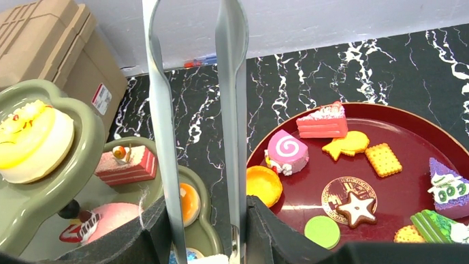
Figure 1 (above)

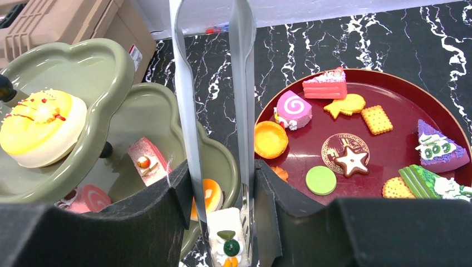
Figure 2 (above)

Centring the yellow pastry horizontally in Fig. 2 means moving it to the right.
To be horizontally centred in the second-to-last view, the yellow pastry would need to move right.
